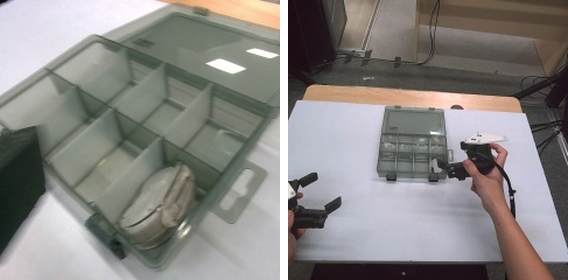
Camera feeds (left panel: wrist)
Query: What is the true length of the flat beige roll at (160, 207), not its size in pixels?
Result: Roughly 6 centimetres
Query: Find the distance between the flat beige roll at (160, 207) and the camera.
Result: Roughly 14 centimetres
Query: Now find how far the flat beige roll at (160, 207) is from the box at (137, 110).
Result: Roughly 10 centimetres
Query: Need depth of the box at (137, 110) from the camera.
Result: Roughly 22 centimetres
